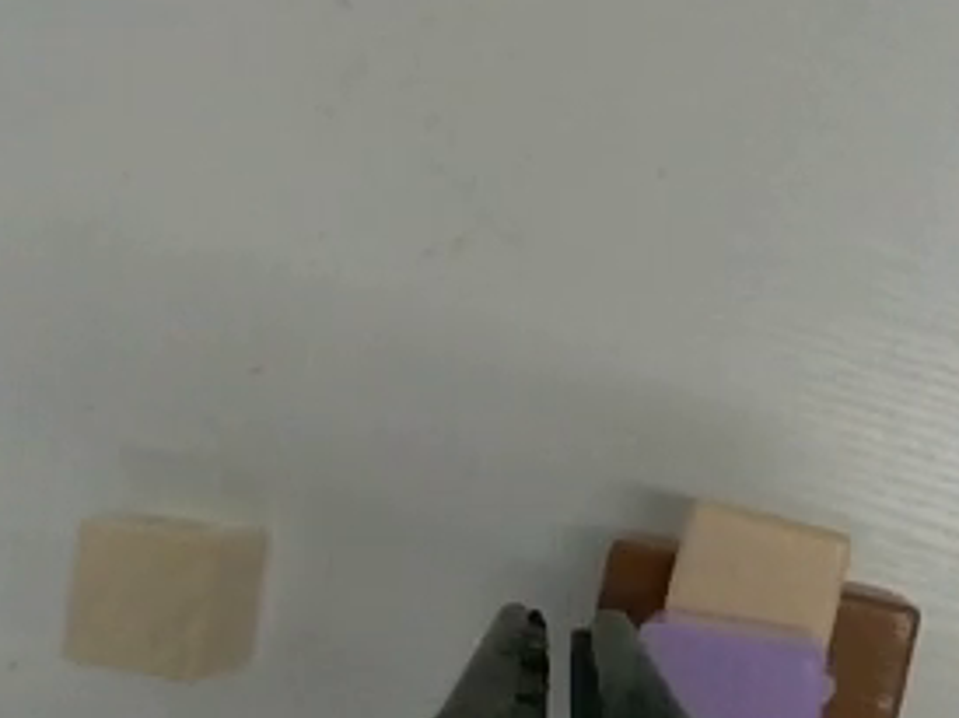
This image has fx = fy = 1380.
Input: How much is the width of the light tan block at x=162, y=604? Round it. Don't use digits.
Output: Four centimetres
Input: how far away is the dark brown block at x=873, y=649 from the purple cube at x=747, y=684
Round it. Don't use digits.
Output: Four centimetres
